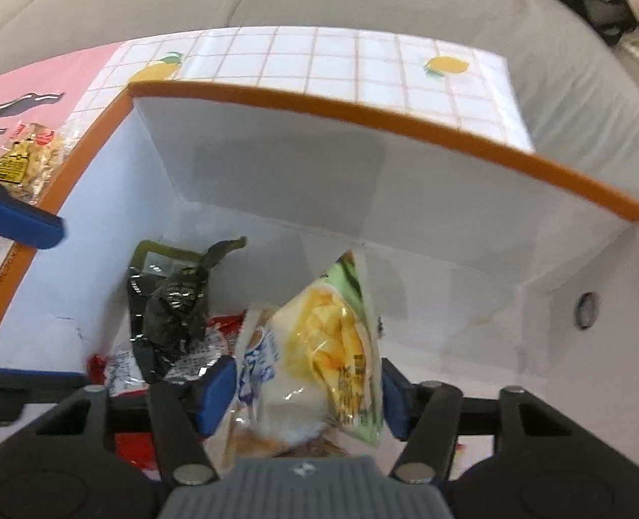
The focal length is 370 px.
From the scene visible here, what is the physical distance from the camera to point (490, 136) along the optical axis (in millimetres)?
321

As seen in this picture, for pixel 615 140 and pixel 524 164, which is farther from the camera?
pixel 615 140

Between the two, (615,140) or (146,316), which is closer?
(146,316)

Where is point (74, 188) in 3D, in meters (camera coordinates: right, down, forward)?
(-0.121, -0.037, 0.158)

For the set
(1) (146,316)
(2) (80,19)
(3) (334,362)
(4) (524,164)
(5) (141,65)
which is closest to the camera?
(3) (334,362)

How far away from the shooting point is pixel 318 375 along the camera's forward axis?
0.370 feet

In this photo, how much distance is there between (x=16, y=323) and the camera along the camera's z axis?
0.431ft

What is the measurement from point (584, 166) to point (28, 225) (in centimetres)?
72.3

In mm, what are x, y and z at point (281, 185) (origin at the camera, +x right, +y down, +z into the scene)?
(-23, -44, 224)

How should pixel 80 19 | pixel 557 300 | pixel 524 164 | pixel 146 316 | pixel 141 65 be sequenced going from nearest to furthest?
pixel 524 164 < pixel 146 316 < pixel 557 300 < pixel 141 65 < pixel 80 19

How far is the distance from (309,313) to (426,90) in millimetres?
315

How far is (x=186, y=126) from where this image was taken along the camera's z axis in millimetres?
195

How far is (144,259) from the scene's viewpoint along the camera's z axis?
22.4 cm

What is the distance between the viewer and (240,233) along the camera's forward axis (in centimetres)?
25.8

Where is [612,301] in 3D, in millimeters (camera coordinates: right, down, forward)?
(165, 21, 164)

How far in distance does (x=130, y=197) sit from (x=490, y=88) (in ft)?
1.24

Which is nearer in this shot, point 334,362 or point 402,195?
point 334,362

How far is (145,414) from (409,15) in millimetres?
541

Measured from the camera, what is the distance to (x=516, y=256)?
0.22 m

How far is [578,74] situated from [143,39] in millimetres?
646

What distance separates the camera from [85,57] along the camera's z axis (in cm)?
40.1

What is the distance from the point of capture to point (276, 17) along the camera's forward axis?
429 mm

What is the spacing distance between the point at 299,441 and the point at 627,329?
172 millimetres
